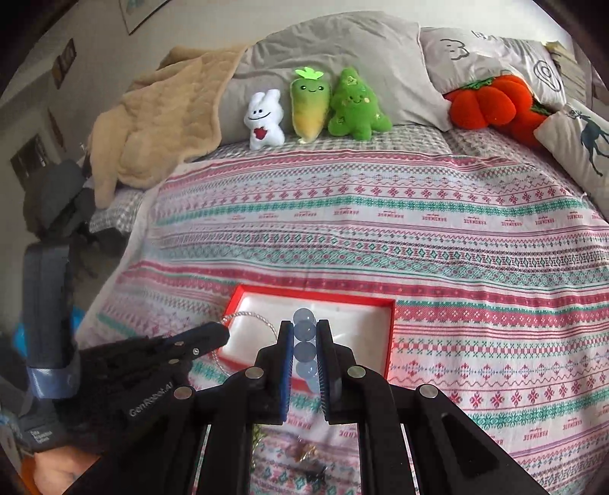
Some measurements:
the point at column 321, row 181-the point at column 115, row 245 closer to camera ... The point at column 321, row 181
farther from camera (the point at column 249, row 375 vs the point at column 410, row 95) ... The point at column 410, row 95
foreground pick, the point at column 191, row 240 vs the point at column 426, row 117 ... The point at column 191, row 240
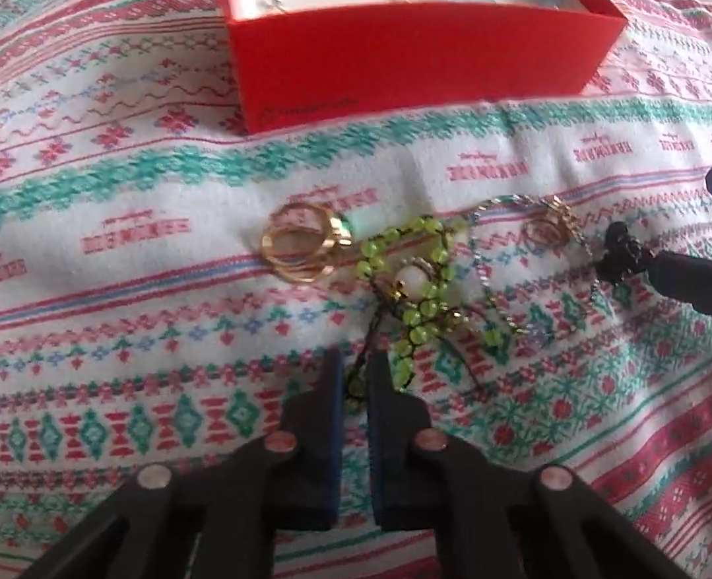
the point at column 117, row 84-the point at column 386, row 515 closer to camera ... The point at column 386, row 515
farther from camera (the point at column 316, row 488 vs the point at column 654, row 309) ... The point at column 654, row 309
